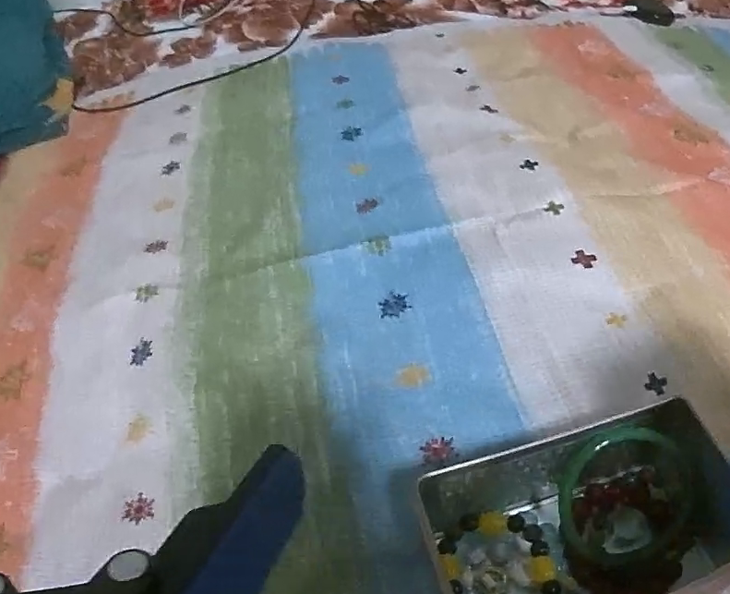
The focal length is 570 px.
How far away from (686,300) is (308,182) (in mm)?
331

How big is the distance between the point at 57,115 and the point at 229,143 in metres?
0.330

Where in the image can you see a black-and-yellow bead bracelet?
(496, 527)

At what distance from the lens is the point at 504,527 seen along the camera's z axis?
264mm

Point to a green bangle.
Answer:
[603,442]

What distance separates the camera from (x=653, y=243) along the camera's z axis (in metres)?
0.394

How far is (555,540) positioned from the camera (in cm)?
26.2

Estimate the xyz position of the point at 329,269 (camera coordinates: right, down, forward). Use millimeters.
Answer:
(-27, -20, 424)

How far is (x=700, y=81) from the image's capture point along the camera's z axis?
577 mm

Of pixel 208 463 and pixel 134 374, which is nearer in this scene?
pixel 208 463

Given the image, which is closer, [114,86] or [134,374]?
[134,374]

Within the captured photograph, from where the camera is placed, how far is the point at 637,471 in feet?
0.894

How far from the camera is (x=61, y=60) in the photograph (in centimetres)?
75.3

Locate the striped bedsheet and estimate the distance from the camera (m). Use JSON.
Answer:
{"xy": [506, 209], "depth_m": 0.440}

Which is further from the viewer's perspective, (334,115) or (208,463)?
(334,115)

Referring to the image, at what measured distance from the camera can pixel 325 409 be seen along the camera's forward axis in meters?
0.340

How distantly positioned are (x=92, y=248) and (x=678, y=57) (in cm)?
72.9

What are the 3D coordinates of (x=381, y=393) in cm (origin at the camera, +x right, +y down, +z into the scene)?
(0.9, 5.9, 34.6)

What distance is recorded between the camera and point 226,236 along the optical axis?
1.525 ft

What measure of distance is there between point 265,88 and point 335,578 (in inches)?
21.41
